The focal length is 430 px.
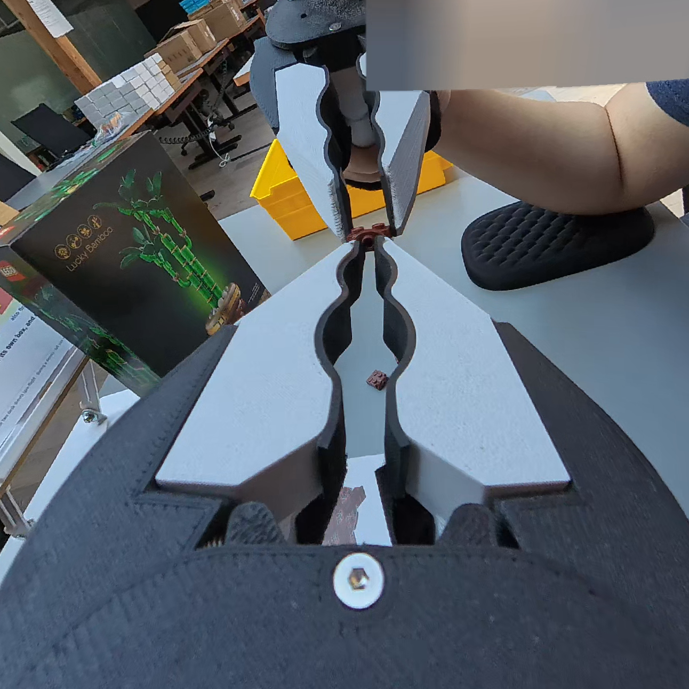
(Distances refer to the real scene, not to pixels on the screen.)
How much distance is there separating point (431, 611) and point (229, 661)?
22mm

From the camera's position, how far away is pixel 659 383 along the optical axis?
30.9 cm

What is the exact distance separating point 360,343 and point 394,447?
0.41 meters

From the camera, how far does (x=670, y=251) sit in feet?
1.20

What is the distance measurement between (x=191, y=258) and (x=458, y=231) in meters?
0.32

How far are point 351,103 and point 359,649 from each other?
0.747 feet

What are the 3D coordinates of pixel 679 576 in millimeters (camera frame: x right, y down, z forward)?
(42, 28, 56)

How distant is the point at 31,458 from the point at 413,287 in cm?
239.3

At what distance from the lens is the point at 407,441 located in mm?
73

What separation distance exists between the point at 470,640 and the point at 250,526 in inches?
1.20

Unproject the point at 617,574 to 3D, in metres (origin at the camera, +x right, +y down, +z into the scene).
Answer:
(0.035, 0.028, 0.057)

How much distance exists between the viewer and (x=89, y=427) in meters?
0.60

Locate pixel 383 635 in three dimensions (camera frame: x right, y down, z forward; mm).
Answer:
(5, 30, 51)

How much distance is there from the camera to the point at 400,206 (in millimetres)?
158

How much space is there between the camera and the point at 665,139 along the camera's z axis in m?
0.31

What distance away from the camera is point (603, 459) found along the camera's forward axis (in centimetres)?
6.8

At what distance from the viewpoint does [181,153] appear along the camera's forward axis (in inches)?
189.85

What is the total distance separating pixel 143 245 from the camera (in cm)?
42.4
